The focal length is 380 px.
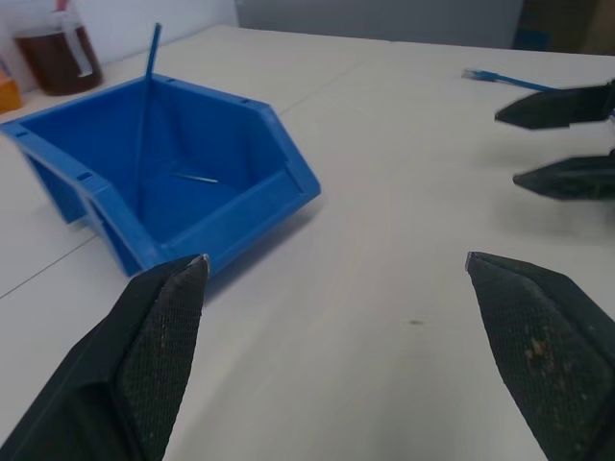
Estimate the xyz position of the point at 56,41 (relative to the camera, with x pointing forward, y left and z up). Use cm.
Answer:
(49.2, 33.1, 25.1)

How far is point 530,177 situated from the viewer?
21.4 centimetres

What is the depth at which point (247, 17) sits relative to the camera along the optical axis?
0.821 m

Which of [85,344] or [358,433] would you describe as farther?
[358,433]

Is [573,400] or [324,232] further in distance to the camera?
[324,232]

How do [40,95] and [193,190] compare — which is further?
[40,95]

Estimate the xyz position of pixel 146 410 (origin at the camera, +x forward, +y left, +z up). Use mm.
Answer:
(65, 28, -31)

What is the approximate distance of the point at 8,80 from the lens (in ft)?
1.602

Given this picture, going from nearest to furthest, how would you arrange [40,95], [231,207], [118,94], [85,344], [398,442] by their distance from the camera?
[85,344], [398,442], [231,207], [118,94], [40,95]

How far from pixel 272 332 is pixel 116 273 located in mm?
118

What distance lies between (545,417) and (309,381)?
118 millimetres

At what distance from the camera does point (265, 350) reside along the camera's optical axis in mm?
189

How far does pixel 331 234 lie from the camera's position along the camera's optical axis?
0.823 ft

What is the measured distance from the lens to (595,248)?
0.746 feet

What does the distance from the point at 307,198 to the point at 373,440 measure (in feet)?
0.460

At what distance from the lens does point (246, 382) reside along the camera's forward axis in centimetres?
17.6

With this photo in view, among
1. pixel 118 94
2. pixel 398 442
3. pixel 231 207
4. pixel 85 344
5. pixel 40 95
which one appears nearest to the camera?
pixel 85 344

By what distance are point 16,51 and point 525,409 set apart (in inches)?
27.18

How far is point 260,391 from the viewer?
6.79 inches

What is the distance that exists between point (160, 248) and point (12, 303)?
0.410 ft

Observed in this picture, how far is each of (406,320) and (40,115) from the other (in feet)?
0.882

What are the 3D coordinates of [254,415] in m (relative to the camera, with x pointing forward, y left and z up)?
(0.164, 0.023, -0.080)

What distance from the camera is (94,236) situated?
27.1 centimetres
